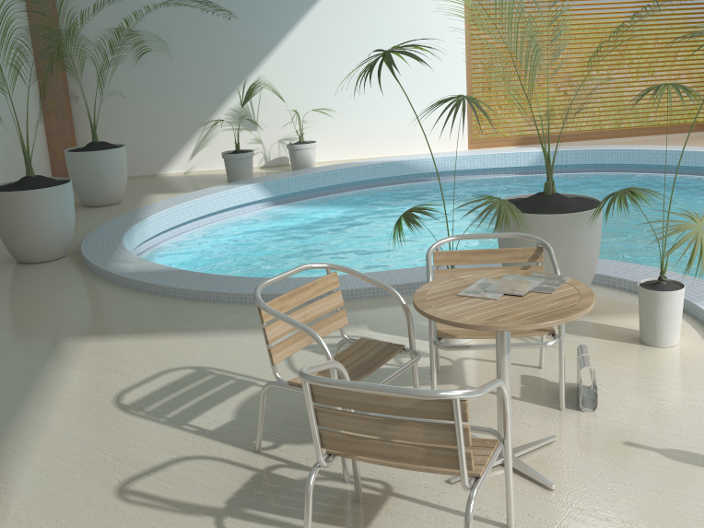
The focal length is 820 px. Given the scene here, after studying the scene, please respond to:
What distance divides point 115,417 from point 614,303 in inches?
120

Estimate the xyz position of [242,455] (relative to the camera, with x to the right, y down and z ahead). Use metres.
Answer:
(-0.47, 0.82, 3.57)

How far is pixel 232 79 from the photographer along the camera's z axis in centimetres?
1112

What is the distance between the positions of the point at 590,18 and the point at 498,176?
3071mm

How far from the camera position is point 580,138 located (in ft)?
40.0

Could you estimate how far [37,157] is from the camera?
1013 centimetres

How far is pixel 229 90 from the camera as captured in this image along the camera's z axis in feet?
36.6

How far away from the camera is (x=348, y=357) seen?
3611 millimetres

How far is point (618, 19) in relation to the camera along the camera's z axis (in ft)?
57.0

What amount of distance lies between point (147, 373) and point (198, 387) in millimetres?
392

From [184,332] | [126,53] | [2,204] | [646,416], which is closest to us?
[646,416]

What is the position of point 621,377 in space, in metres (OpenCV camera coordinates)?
(1.35, 0.57, 4.06)

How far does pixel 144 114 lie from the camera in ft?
36.3

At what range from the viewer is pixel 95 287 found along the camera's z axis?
623 centimetres

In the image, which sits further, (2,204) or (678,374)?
(2,204)

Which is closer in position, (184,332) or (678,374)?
(678,374)

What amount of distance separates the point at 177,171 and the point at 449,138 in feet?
12.7

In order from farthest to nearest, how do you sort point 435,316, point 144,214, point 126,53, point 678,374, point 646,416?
point 126,53 → point 144,214 → point 678,374 → point 646,416 → point 435,316

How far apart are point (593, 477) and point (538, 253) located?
119cm

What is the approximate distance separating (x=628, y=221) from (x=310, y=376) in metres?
6.49

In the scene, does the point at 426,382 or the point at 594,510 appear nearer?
the point at 594,510

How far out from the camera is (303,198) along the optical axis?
34.2 feet

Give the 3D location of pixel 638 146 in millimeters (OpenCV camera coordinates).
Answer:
(3858, -1577, 10819)
